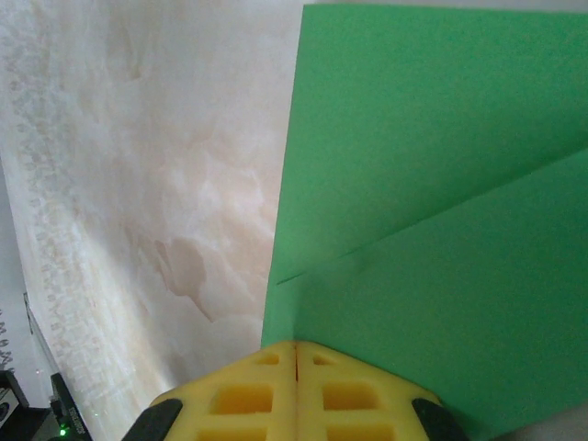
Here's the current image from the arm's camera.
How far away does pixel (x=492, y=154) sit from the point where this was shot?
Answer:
Looks like 2 inches.
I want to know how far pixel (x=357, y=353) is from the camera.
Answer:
Pixel (x=357, y=353) sits about 3 inches away.
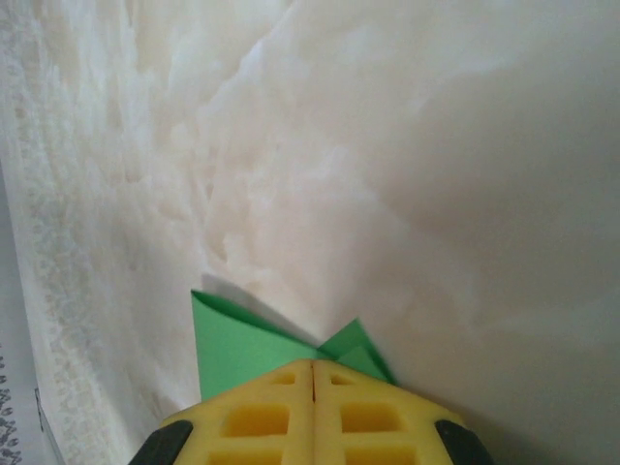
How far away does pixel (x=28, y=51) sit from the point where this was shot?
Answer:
Looks like 11 inches.
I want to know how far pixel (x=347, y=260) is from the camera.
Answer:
Pixel (x=347, y=260) sits about 3 inches away.
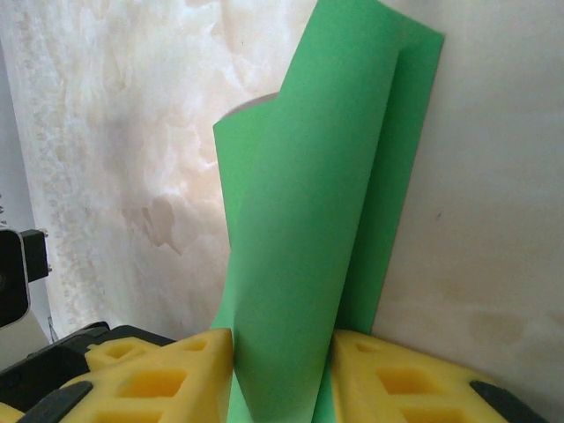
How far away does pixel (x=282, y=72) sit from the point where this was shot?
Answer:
Looks like 4 inches.
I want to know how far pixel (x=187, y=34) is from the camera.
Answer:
Pixel (x=187, y=34) sits about 5 inches away.
